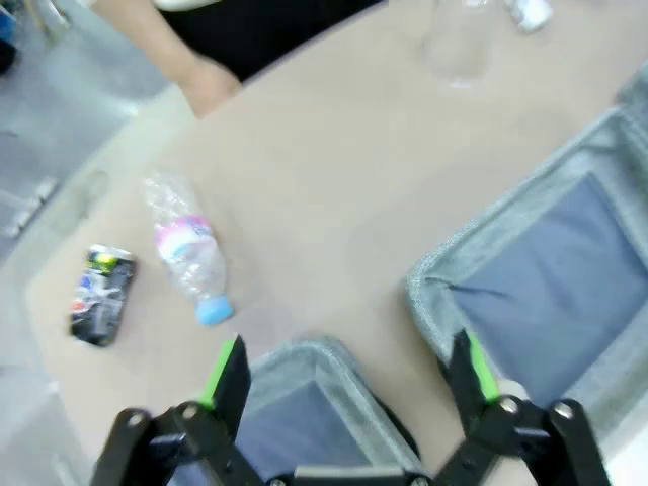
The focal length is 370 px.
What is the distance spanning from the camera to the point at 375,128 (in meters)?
0.367

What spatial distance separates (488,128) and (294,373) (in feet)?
1.027

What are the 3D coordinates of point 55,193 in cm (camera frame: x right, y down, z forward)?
(-145.9, -29.0, 156.6)

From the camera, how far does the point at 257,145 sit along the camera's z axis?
0.386 meters

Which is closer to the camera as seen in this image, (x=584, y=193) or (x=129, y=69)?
(x=584, y=193)

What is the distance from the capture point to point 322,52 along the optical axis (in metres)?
0.398

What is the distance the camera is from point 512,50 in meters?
0.360

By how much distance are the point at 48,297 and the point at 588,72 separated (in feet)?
2.534

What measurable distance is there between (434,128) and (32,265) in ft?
6.704

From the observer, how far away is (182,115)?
149.8 cm

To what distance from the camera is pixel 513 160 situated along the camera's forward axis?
33.7 centimetres

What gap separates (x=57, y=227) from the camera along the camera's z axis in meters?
1.515

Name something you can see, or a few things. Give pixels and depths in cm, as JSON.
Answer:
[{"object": "blue-capped bottle", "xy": [187, 254], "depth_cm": 32.2}]

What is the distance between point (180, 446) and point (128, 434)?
16 millimetres

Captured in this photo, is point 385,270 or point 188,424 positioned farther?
point 385,270

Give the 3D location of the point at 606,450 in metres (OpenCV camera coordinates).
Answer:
(0.296, 0.214, 0.264)

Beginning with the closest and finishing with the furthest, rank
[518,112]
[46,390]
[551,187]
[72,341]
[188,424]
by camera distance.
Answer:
1. [188,424]
2. [551,187]
3. [518,112]
4. [72,341]
5. [46,390]

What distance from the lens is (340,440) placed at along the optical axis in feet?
1.015
